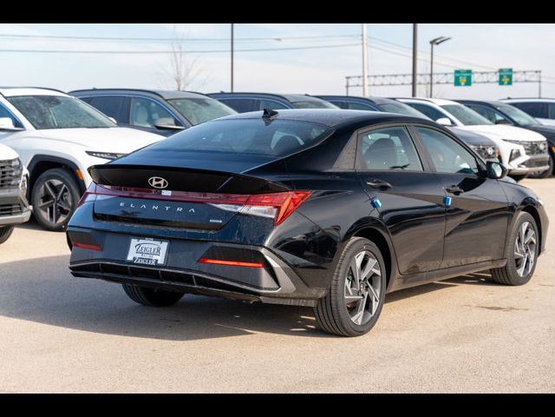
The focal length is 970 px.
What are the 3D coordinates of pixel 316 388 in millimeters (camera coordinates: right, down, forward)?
(212, 989, 5328)

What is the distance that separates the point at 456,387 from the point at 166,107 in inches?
403

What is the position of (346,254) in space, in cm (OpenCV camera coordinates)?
(46, 31, 650)

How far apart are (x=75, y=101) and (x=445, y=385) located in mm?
9400

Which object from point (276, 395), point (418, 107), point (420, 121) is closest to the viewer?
point (276, 395)

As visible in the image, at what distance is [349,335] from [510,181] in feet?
9.87

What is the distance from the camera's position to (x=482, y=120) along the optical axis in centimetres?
2150

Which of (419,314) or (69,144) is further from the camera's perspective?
(69,144)

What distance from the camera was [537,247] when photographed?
30.1 feet

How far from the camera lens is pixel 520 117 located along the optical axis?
23594 millimetres

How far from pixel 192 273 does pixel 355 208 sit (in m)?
1.25

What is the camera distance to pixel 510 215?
8.62m

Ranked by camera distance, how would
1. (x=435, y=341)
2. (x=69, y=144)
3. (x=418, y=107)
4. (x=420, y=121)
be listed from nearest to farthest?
(x=435, y=341)
(x=420, y=121)
(x=69, y=144)
(x=418, y=107)

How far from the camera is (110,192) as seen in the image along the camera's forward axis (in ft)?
21.8

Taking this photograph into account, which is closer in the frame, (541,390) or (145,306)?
(541,390)

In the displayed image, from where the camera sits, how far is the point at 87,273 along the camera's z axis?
6.69 meters

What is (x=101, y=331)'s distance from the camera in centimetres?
674

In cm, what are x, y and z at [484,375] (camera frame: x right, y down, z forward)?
(121, 98, 568)

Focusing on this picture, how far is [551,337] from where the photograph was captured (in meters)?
6.77

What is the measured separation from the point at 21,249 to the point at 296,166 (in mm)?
5041

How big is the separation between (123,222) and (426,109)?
51.0 ft

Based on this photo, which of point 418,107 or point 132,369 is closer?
point 132,369

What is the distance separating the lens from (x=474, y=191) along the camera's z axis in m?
8.16
